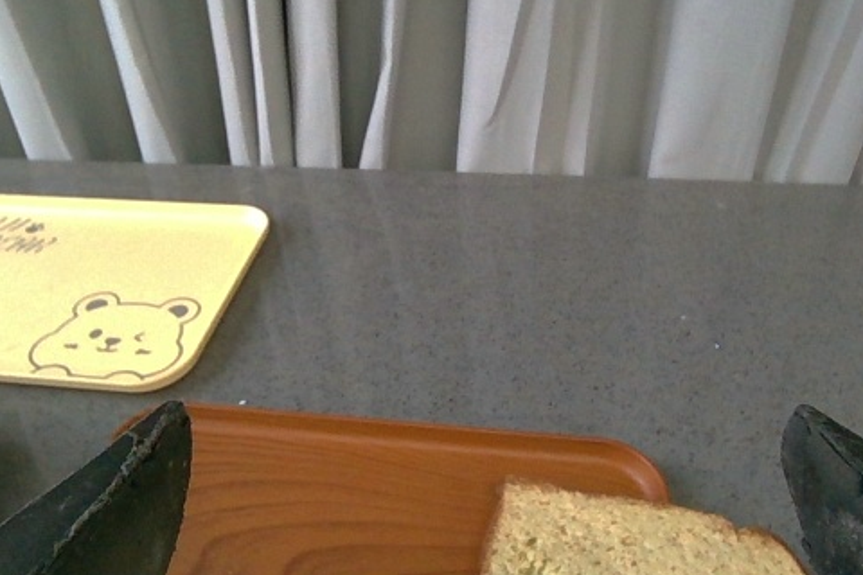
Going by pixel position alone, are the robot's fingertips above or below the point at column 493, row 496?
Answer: above
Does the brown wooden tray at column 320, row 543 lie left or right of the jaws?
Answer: left
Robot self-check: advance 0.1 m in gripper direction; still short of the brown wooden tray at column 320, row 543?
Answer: yes
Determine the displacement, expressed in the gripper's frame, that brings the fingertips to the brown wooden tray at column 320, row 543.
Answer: 0.062 m left / 0.232 m down / 0.165 m forward
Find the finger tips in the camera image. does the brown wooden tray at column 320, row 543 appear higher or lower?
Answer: lower
